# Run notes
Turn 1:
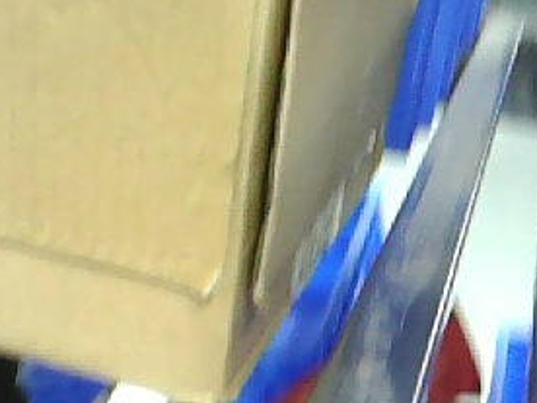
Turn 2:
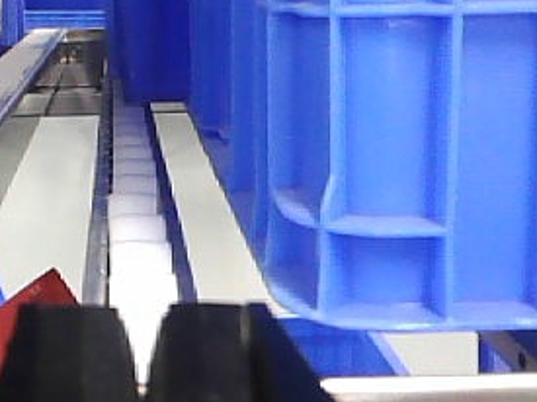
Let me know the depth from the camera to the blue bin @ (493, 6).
24.5 centimetres
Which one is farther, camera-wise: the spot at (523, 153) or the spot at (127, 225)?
the spot at (127, 225)
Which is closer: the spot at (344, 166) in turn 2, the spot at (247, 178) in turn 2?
the spot at (344, 166) in turn 2
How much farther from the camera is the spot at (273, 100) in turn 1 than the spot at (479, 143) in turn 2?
7.0 centimetres
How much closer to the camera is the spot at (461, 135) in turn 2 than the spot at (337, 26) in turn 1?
12.8 centimetres
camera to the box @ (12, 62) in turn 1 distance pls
33.0 centimetres
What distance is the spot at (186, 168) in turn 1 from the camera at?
32.8 centimetres
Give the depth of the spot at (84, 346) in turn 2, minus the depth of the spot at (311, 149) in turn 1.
-28.9 centimetres
